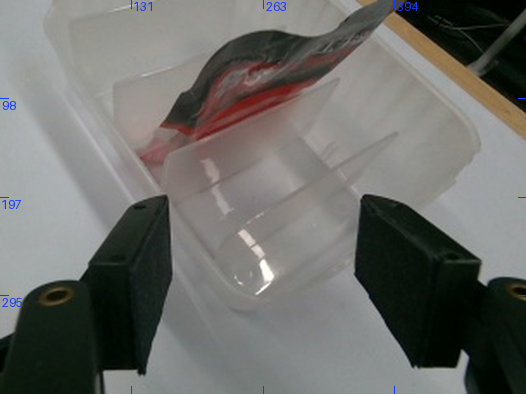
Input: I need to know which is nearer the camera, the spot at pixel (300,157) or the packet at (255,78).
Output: packet at (255,78)
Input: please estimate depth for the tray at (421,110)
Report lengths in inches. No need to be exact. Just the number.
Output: 8
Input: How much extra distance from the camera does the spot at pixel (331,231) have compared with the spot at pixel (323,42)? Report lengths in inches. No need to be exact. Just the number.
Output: 4
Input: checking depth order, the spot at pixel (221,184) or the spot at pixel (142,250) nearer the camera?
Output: spot at pixel (142,250)
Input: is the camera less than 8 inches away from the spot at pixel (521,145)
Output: no
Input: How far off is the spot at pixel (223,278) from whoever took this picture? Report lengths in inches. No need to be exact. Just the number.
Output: 7
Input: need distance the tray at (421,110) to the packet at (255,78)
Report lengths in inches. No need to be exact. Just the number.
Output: 4
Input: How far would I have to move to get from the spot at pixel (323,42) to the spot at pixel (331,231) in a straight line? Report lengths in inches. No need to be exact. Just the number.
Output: 5
